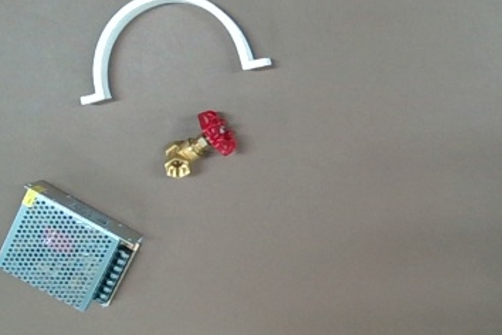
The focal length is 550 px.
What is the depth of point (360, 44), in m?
0.57
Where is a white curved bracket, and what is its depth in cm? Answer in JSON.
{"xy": [141, 4], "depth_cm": 54.7}
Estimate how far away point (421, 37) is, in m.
0.56
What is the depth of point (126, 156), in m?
0.60
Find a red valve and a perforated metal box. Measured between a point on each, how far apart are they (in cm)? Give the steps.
Red valve: at (213, 125), depth: about 55.2 cm
Perforated metal box: at (65, 249), depth: about 59.1 cm
Gap in the image plane: about 20.8 cm
Depth gap = 59.1 - 55.2 = 3.9 cm
Distance = sqrt(gap in the image plane^2 + depth gap^2) = sqrt(20.8^2 + 3.9^2) = 21.2 cm
